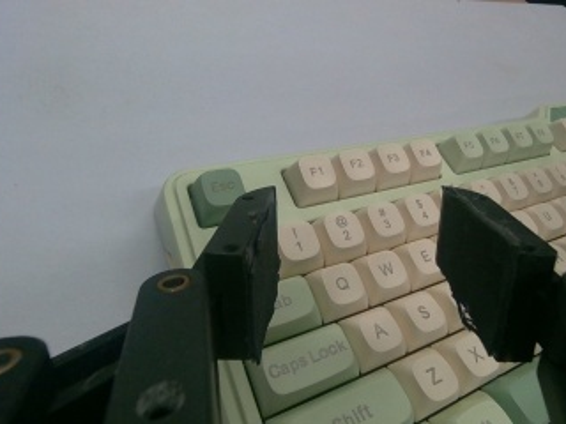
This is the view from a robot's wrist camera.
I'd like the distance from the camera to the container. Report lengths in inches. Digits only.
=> container not visible
How far does the camera sit from the spot at (76, 378), in inches? Digits only.
=> 2.5
Which is closest to the camera between the spot at (177, 304) and the Esc key?
=> spot at (177, 304)
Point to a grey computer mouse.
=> not in this picture
